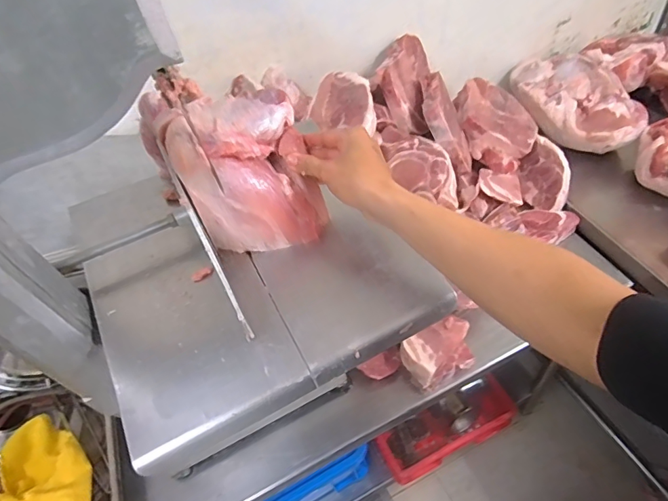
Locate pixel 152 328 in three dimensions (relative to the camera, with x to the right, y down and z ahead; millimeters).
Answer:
(-208, 91, 529)

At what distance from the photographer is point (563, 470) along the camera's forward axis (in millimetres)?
1446

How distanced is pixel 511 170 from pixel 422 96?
0.269m

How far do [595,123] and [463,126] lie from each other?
0.302 meters

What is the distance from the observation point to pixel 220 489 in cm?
76.7

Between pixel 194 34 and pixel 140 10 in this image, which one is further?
pixel 194 34

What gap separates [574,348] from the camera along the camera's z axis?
0.361m

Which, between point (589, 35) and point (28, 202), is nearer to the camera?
point (28, 202)

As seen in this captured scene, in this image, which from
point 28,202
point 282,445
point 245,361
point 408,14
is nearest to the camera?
point 245,361

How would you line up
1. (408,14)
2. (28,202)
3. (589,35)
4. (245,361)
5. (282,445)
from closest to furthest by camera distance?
1. (245,361)
2. (28,202)
3. (282,445)
4. (408,14)
5. (589,35)

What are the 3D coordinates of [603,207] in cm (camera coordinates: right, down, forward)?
(63.0, -10.1, 99.4)

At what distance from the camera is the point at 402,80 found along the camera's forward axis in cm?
96.4

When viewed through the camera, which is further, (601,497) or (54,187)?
(601,497)

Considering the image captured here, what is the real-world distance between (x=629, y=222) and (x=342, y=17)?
0.763m

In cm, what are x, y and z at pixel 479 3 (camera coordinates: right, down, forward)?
(35.8, -60.1, 109.4)

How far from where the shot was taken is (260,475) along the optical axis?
2.558 ft

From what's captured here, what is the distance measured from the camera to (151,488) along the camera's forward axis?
2.570ft

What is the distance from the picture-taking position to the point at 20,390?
0.845 m

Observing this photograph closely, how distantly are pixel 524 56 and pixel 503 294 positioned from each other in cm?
110.4

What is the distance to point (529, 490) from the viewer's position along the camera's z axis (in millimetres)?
1482

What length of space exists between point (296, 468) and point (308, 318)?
420mm

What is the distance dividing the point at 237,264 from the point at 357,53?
63.5cm

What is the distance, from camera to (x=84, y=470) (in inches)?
29.16
